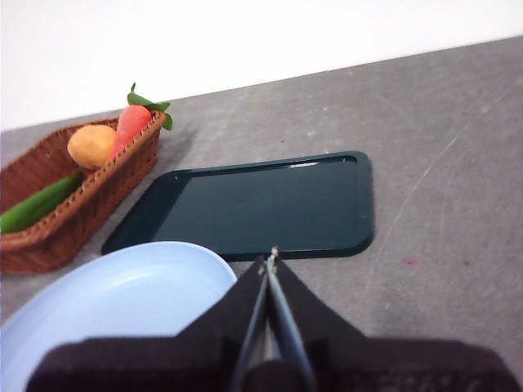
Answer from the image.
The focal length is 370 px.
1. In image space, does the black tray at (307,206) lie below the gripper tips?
no
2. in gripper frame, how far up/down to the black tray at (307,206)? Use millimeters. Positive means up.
-69
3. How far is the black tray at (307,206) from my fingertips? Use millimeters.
241
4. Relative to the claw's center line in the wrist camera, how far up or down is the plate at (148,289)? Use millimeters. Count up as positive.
-121
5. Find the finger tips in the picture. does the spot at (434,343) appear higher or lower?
lower
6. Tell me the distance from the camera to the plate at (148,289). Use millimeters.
321
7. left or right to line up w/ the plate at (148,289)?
left
